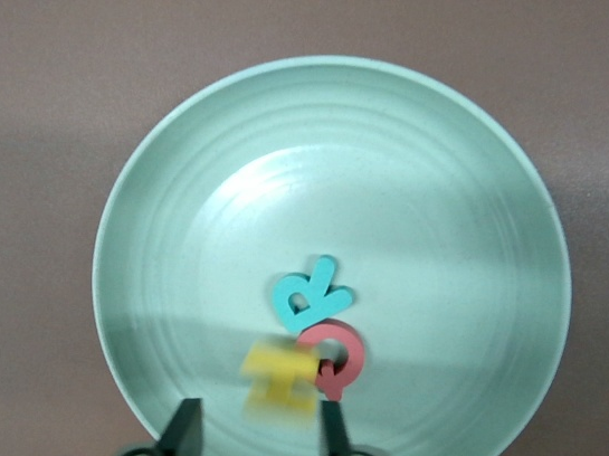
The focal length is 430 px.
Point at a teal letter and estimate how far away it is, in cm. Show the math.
Pixel: (308, 296)
Opposite edges: (276, 313), (331, 283)
Apparent size = sqrt((331 - 276)^2 + (313 - 283)^2) = 63 px
Physical size: about 2.9 cm
Distance = focal length * physical size / apparent size = 430 * 2.9 / 63 = 19.8 cm
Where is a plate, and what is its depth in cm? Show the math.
Pixel: (429, 201)
Opposite edges: (100, 335), (559, 222)
Apparent size = sqrt((559 - 100)^2 + (335 - 222)^2) = 473 px
Physical size: about 19.6 cm
Distance = focal length * physical size / apparent size = 430 * 19.6 / 473 = 17.8 cm
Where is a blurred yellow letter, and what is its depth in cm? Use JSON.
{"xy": [282, 377], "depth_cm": 20.3}
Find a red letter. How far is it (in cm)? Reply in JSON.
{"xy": [334, 358], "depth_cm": 20.5}
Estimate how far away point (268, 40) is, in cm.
18.7
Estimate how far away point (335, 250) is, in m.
0.197
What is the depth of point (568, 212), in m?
0.186
